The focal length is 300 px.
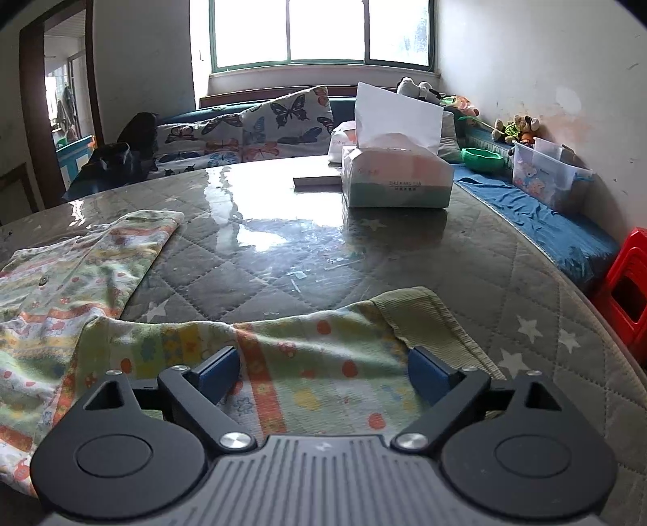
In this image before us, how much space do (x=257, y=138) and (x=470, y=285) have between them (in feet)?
5.700

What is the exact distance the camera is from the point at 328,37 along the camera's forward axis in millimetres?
2039

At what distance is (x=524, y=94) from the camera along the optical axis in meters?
1.311

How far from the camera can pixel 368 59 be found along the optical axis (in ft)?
7.157

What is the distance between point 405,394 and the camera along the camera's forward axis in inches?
5.72

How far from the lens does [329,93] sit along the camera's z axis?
6.438ft

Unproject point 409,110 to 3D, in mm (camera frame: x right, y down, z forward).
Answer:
(104, -207, 312)

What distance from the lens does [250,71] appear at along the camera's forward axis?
2045 millimetres

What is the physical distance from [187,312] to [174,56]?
84.56 inches

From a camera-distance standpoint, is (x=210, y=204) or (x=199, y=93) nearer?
(x=210, y=204)

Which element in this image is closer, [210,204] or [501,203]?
[210,204]

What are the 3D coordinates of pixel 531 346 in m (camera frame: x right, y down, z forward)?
(0.140, 0.044, 0.163)

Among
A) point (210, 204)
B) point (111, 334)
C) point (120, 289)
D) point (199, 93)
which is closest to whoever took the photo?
point (111, 334)

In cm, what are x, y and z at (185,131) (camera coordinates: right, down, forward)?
(-86.2, -92.4, 155.5)

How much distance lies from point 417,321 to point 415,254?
3.70 inches

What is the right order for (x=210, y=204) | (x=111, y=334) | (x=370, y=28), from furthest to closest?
1. (x=370, y=28)
2. (x=210, y=204)
3. (x=111, y=334)

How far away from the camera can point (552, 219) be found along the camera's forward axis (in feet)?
3.341

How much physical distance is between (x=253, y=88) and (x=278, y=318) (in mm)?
2621

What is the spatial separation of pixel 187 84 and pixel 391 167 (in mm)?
2005

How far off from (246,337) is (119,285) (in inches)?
5.31

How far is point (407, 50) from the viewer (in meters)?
2.149

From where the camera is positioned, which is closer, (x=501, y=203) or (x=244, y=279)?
(x=244, y=279)

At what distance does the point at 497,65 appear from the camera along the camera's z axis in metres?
1.451
